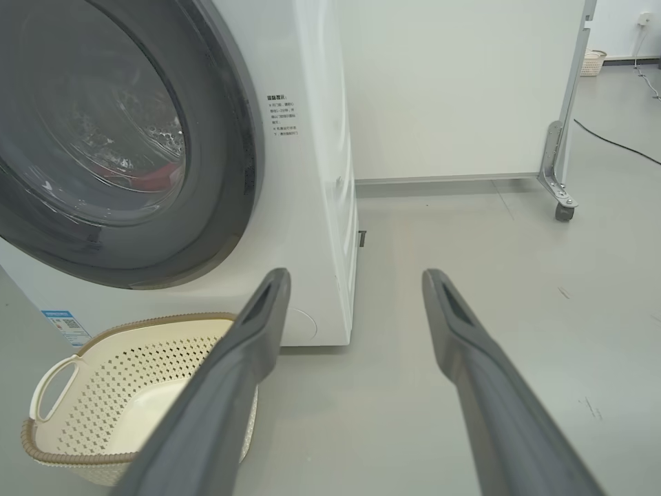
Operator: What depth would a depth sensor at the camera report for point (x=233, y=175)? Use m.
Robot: 0.393
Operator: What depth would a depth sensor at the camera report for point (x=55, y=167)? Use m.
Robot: 0.508
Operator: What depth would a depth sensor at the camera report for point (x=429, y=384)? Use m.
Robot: 0.568
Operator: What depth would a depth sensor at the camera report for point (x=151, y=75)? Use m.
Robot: 0.421
